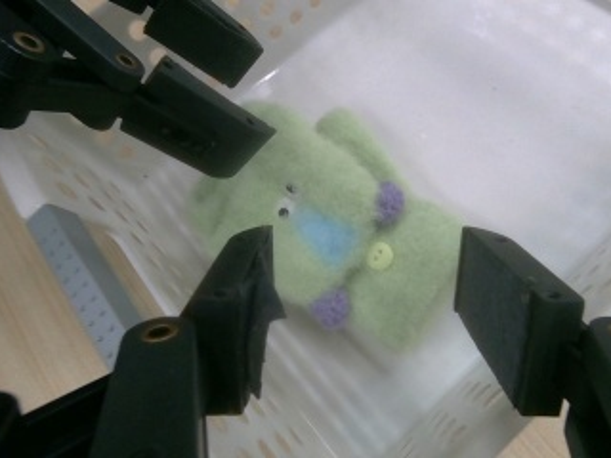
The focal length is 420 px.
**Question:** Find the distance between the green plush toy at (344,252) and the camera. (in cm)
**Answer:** 15.7cm

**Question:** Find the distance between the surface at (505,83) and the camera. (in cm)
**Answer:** 21.5cm

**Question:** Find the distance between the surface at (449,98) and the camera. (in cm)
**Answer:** 21.9cm

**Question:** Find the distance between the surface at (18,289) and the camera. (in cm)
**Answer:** 23.7cm

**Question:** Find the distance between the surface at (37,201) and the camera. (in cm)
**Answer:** 14.8cm

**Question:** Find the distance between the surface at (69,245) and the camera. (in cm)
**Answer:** 13.9cm

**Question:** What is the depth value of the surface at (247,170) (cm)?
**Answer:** 16.7cm

